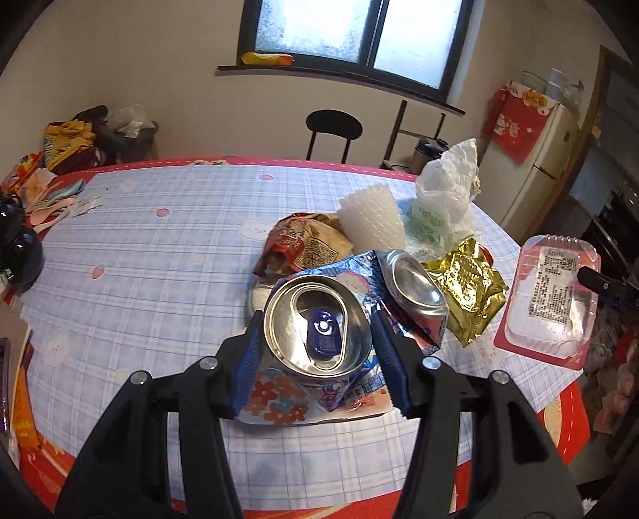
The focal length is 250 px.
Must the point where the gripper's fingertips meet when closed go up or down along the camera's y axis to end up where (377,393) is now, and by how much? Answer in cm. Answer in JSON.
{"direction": "down", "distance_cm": 10.6}

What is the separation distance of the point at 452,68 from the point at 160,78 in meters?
1.840

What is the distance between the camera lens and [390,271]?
0.147 metres

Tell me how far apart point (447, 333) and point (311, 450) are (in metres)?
0.231

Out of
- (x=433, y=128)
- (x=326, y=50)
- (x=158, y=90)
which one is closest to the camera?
(x=158, y=90)

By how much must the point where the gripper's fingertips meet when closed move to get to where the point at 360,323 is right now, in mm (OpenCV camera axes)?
(19, -2, -17)

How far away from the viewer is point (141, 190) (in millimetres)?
407

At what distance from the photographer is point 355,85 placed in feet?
3.628

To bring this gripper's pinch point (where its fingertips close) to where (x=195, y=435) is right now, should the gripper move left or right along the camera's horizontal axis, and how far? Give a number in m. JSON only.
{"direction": "left", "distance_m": 0.031}

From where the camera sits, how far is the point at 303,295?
119 mm

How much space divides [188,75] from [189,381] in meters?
1.332

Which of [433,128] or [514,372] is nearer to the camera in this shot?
[514,372]

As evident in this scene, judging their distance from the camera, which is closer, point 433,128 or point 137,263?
point 137,263

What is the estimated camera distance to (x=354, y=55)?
42.18 inches

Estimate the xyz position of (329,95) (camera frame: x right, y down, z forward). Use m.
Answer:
(0.054, -0.864, 1.122)

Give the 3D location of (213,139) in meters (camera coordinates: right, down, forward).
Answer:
(-0.561, -0.613, 1.114)

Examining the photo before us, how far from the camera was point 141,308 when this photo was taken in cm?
24.4

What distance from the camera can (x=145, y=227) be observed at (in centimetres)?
33.9

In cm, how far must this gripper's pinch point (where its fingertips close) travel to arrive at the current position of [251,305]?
14.2

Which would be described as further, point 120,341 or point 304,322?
point 120,341

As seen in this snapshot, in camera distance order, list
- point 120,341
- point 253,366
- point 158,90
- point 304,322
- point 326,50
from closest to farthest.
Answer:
point 253,366, point 304,322, point 120,341, point 158,90, point 326,50

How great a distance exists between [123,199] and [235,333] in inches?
15.40

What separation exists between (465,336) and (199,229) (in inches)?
16.74

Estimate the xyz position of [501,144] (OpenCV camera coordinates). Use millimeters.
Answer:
(1303, -798, 1268)

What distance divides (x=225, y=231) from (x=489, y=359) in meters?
0.445

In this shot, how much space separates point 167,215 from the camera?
368 mm

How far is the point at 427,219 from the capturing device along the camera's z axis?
39.3cm
